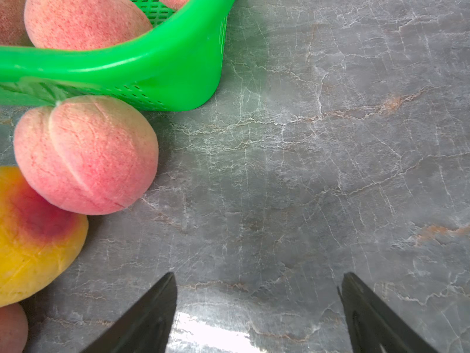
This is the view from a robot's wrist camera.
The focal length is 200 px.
you're the gripper. is the green basket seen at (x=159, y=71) less than 60 mm from your fingertips? (yes/no) Answer: No.
